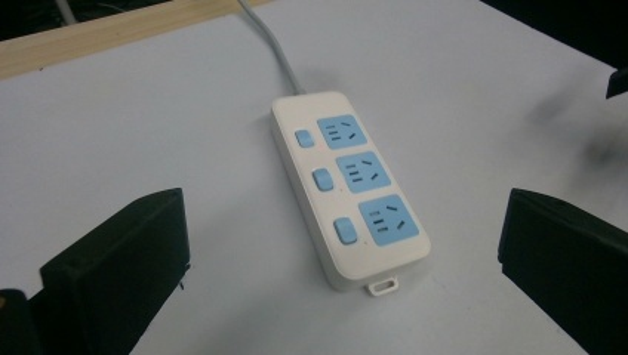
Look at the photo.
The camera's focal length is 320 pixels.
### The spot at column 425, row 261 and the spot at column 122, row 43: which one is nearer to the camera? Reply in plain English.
The spot at column 425, row 261, it seems.

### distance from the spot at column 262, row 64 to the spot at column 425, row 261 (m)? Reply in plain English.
I'd say 0.256 m.

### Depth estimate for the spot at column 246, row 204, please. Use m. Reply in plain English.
The depth is 0.246 m.

